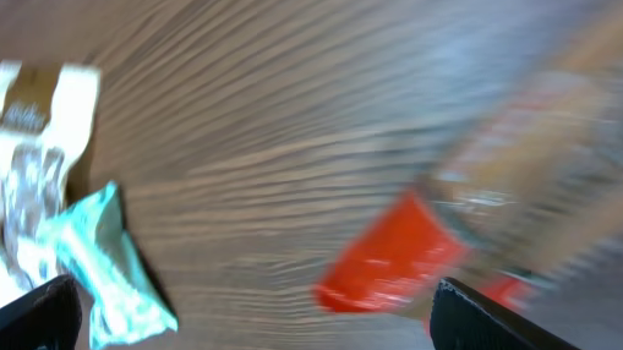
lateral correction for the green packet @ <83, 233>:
left
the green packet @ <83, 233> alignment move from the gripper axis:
13.3 centimetres to the left; 11.2 centimetres down
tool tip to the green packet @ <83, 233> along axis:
18.0 centimetres
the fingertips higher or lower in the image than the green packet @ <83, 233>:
lower
